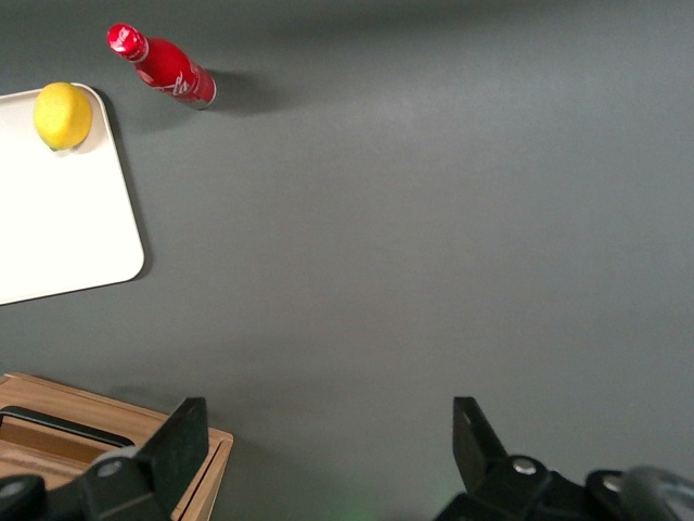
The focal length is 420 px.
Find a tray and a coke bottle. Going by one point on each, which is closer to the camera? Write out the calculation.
Tray: pixel (65, 229), depth ~ 57.0 cm
Coke bottle: pixel (164, 65), depth ~ 43.3 cm
Compare the depths: 43.3 < 57.0
Closer: coke bottle
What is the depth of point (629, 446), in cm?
62.6
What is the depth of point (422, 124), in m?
0.564
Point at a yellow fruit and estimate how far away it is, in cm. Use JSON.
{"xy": [61, 115], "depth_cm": 50.5}
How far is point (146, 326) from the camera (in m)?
0.589
